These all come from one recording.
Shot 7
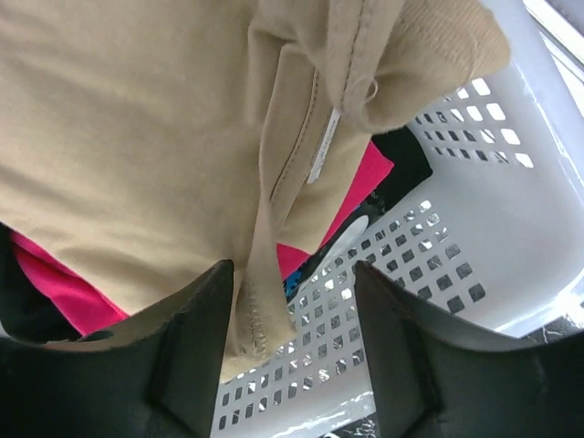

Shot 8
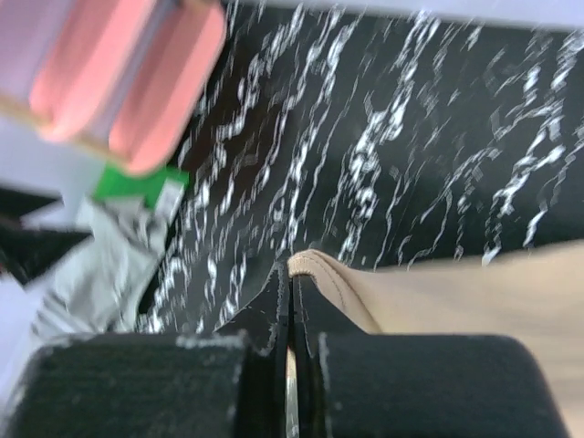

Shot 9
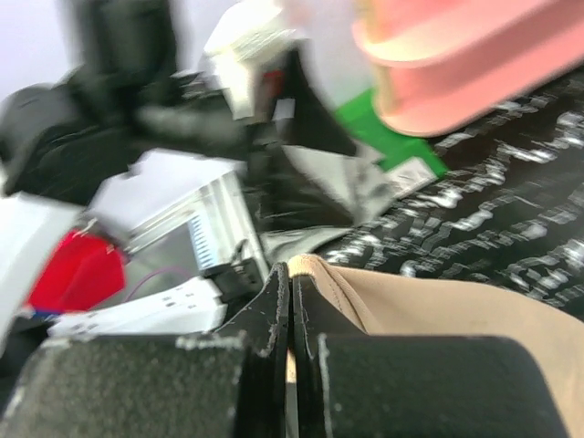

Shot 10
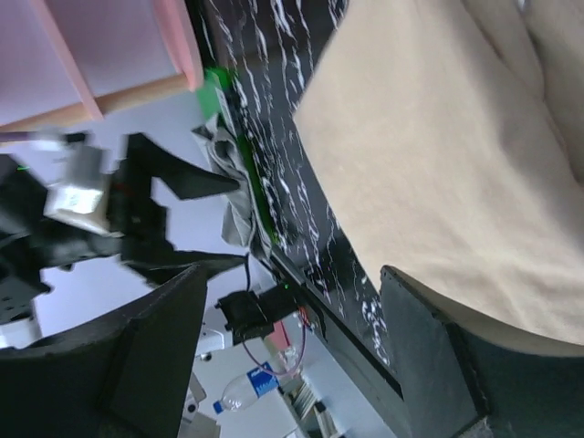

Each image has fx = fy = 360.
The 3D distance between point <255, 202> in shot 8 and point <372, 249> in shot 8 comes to 221 mm.
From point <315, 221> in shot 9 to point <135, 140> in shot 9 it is 153 mm.
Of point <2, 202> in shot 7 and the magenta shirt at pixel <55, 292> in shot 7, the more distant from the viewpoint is the magenta shirt at pixel <55, 292> in shot 7.
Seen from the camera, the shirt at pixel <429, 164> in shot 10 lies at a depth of 218 mm.
